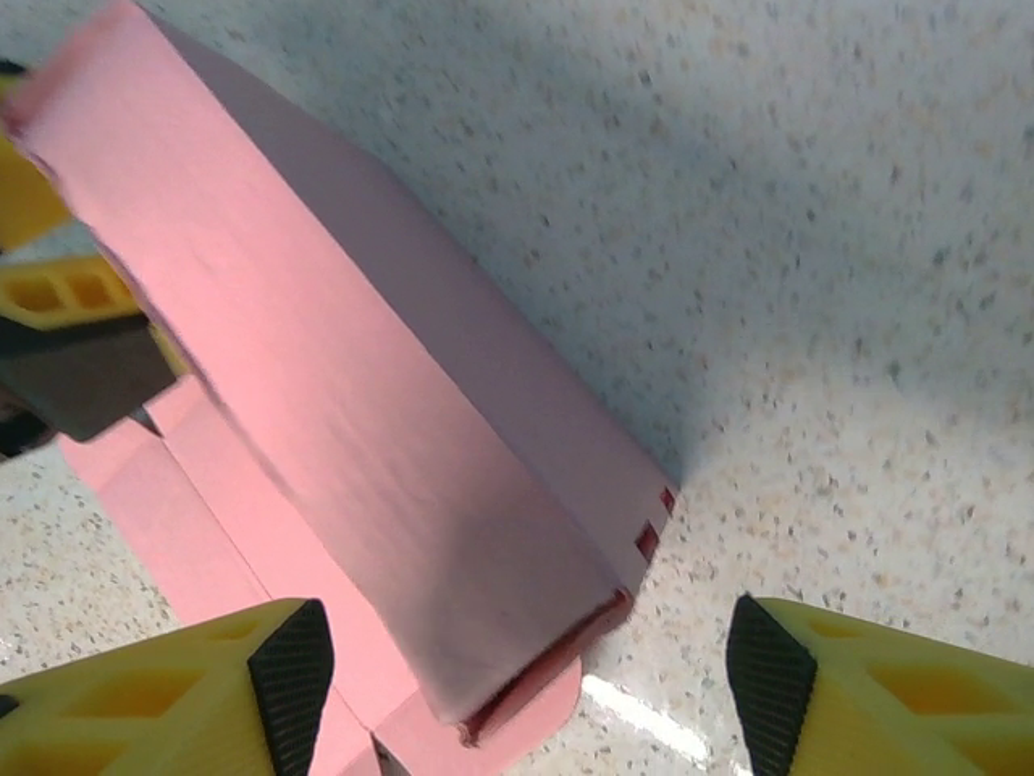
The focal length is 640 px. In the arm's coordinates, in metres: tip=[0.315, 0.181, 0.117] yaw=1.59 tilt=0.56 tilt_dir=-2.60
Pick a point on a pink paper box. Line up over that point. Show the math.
Pink paper box: pixel (469, 485)
Spot straight below the gripper: (550, 605)
Gap right in the image ≈ -0.015 m
Gap up in the image ≈ 0.019 m
Image right, in the arm's axes = (cos(yaw), sin(yaw)) = (cos(1.59), sin(1.59)) = (-0.019, 1.000)
Image up, in the arm's axes = (-sin(yaw), cos(yaw)) = (-1.000, -0.019)
Move = gap right · image right + gap up · image up = -0.015 · (-0.019, 1.000) + 0.019 · (-1.000, -0.019) = (-0.019, -0.015) m
New position = tip + move = (0.315, 0.181) + (-0.019, -0.015) = (0.296, 0.166) m
Distance to move = √((-0.019)² + (-0.015)²) = 0.024 m
Lined up to begin with (within 0.02 m)? 0.024 ≥ 0.02, so no
